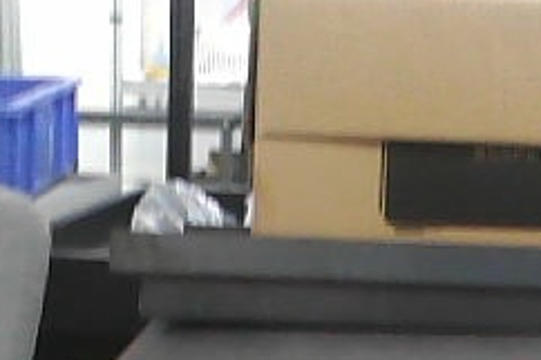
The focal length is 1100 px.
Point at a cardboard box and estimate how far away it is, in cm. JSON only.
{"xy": [419, 117], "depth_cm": 95.5}
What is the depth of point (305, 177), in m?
0.956
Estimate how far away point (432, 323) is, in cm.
95.8
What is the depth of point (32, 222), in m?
1.139
